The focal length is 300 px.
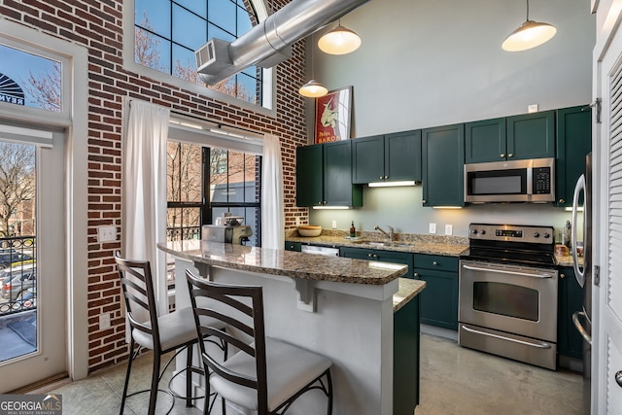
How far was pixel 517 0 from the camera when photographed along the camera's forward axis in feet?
10.7

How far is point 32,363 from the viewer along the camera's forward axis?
233cm

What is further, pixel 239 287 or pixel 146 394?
pixel 146 394

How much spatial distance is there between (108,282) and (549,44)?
4853 millimetres

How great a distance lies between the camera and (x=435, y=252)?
3.15 meters

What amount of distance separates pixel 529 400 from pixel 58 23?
4.52 m

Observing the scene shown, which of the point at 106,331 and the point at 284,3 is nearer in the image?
the point at 106,331

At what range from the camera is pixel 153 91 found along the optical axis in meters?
2.92

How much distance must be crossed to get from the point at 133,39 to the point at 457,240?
4012mm

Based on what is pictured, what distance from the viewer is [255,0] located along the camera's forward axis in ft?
13.6

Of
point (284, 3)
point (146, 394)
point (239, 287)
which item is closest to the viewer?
point (239, 287)

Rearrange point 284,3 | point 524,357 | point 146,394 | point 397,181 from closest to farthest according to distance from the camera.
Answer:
point 146,394 → point 524,357 → point 397,181 → point 284,3

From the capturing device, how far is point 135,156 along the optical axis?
274 cm

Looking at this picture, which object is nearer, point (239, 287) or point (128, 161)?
point (239, 287)

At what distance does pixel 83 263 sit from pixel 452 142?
3.75 m

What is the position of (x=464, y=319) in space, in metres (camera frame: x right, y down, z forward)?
(1.51, 1.10, 2.96)

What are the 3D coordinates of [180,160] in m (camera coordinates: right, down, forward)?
(-1.46, -0.52, 3.37)

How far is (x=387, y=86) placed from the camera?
4141 millimetres

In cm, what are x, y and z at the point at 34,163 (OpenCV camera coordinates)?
(-216, -34, 235)

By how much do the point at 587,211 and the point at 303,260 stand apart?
1.64 m

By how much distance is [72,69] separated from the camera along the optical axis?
2.40 m

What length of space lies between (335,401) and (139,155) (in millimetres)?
2562

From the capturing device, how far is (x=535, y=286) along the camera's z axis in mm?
2611
